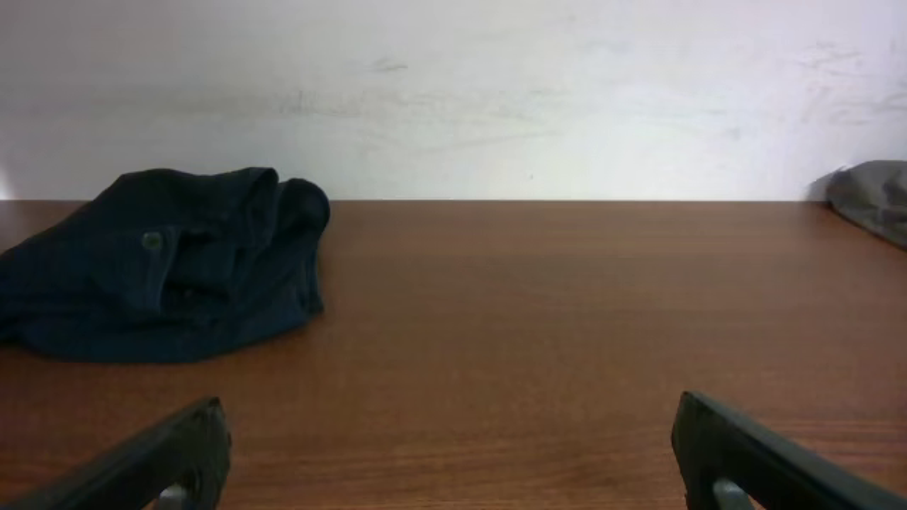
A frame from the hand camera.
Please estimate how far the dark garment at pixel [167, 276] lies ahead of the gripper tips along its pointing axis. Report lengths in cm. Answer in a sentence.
The forward distance from the fingertips along the approach axis to the dark garment at pixel [167, 276] is 23.9 centimeters.
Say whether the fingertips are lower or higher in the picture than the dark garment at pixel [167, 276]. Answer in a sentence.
The fingertips are lower in the picture.
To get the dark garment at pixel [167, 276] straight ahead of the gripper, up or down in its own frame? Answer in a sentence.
For pointing at the dark garment at pixel [167, 276], the required vertical shift in the tool frame is down.
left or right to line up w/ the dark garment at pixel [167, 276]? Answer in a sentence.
The dark garment at pixel [167, 276] is positioned to the gripper's left.
